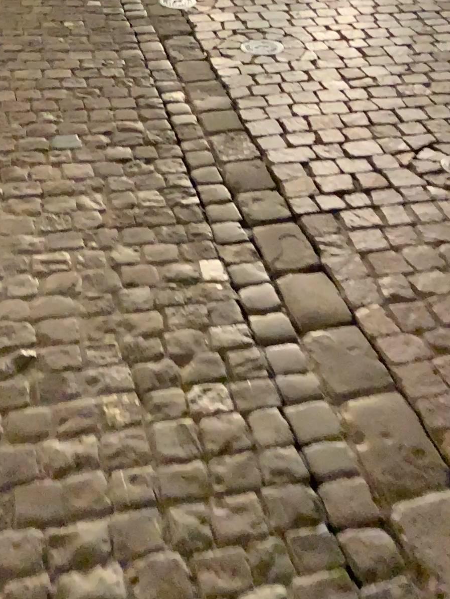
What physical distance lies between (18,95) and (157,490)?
6.38ft

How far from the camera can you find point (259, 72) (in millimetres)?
3249

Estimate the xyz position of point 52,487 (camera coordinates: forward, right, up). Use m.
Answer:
(1.53, -0.32, -0.35)

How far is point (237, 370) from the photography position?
1821 mm

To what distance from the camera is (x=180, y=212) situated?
2.36 metres

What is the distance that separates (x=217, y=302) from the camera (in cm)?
202

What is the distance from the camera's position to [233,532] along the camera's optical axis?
57.6 inches

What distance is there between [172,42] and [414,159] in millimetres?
1380

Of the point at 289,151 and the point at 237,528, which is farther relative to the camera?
the point at 289,151

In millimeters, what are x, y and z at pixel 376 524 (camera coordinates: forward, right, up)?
(1493, 279, -414)

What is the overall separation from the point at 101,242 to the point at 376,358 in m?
0.83

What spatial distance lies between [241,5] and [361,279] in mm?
2343

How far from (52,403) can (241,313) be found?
1.72 feet

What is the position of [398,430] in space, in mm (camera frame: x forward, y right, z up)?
(1679, 363, -273)

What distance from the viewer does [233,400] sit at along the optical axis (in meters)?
1.74

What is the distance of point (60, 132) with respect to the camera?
2.74 metres

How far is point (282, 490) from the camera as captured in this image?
154cm

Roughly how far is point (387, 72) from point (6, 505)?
247 centimetres

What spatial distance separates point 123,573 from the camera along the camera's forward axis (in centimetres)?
139
